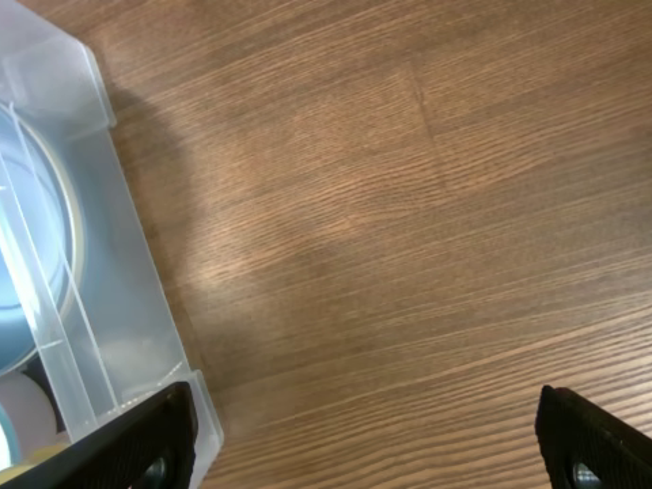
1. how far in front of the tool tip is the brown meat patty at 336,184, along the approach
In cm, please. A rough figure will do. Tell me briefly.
This photo doesn't show any brown meat patty.
